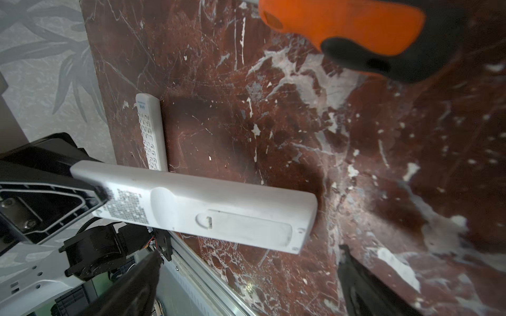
Moving the white remote at (146, 102) the greatest distance sideways to touch a side border, which border, right or left, would it touch?
=> right
Which statement about distance from the camera is false: the white remote at (146, 102) is nearer or the orange screwdriver handle at (398, 40) is nearer?
=> the white remote is nearer
Suppose the orange screwdriver handle at (398, 40) gets carried past the white remote at (146, 102) to its far side. Would it go left or right across the image?
=> left
Suppose you list the objects from nearest to farthest relative to the camera. Is the orange screwdriver handle at (398, 40) listed later than the white remote at (146, 102)?
=> no
